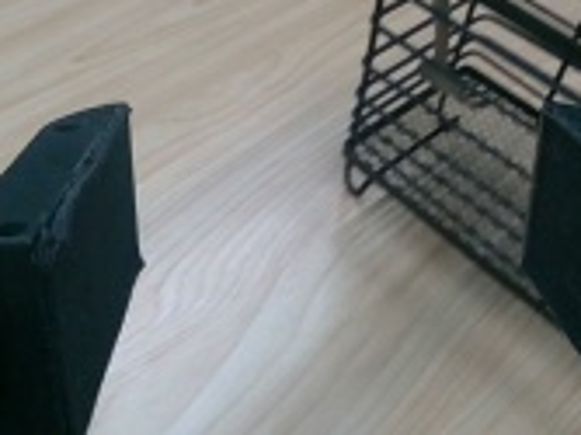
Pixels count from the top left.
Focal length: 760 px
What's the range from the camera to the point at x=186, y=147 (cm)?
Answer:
33.7 cm
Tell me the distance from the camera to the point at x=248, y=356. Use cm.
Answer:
27.3 cm
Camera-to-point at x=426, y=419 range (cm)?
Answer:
26.2 cm
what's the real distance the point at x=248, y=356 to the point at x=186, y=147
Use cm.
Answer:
10.8 cm
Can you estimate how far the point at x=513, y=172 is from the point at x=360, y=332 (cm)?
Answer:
11.4 cm
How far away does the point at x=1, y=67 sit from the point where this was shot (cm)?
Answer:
36.2 cm
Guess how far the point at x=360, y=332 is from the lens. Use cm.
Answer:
28.3 cm
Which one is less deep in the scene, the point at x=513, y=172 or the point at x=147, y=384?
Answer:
the point at x=147, y=384
